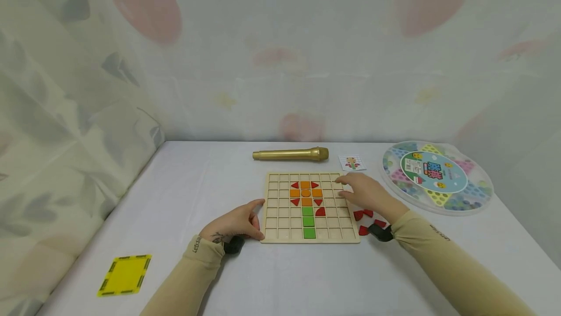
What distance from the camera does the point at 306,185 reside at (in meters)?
0.576

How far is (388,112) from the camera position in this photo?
0.653 m

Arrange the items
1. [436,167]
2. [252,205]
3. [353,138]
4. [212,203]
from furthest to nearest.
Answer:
1. [353,138]
2. [436,167]
3. [212,203]
4. [252,205]

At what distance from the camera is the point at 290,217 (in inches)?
19.96

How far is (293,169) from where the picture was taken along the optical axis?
0.629 meters

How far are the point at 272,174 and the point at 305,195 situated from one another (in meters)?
0.125

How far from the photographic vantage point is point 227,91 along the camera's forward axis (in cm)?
60.9

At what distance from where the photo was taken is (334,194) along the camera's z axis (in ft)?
1.823

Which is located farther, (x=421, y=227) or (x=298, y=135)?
(x=298, y=135)

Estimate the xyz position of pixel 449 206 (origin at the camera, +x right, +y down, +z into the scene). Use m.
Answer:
(0.406, 0.134, 0.513)

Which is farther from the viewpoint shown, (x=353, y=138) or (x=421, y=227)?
(x=353, y=138)

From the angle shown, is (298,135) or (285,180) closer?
(285,180)

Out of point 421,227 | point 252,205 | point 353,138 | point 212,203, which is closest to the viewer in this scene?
point 421,227

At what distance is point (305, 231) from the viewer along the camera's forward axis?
0.480 metres

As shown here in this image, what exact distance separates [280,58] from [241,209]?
0.437 metres

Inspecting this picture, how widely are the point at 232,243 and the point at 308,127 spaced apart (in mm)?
451

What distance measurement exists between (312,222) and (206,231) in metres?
0.238

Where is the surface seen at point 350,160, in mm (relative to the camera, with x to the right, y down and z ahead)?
(204, 8, 657)

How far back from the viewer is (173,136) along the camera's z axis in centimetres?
74.8

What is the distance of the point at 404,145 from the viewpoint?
0.685 m

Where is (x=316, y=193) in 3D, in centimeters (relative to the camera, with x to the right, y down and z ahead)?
(8.2, 10.8, 55.6)

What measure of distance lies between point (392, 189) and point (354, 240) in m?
0.197

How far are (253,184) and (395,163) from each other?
43.1 cm
